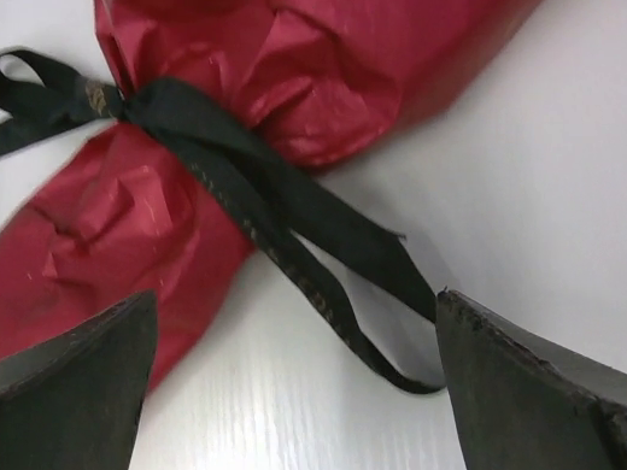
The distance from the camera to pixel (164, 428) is 23.4 cm.
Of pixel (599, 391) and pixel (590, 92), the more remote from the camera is pixel (590, 92).
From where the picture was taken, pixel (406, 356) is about 21.4 cm away.
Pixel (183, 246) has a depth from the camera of 20.8 cm.
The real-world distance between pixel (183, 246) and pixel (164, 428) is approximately 8.9 cm.
